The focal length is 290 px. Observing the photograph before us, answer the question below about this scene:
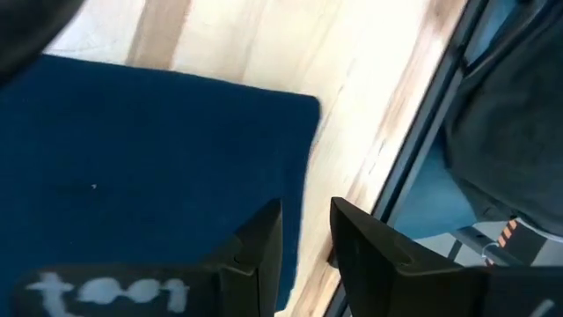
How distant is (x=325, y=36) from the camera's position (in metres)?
0.132

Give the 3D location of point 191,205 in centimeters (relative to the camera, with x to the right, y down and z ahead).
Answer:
(-4.2, 2.0, 12.9)

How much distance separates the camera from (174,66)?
0.113 meters

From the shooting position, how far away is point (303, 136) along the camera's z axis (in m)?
0.141

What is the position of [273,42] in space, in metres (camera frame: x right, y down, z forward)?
(-0.004, -0.052, 0.124)

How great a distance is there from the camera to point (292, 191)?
0.481 ft

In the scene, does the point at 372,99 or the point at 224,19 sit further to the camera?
the point at 372,99

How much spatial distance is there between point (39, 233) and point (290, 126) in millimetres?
112

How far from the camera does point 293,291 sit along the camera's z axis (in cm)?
16.4

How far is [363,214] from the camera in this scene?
89 millimetres

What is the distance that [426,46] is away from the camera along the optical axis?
154 mm

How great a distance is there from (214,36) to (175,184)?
0.064m

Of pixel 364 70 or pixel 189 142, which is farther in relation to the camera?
pixel 364 70

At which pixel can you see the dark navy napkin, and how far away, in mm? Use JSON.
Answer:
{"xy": [150, 167], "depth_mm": 119}

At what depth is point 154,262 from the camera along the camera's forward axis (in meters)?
0.128

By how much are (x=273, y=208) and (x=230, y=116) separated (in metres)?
0.050

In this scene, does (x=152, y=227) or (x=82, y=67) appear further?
(x=152, y=227)

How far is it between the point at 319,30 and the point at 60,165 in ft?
0.396
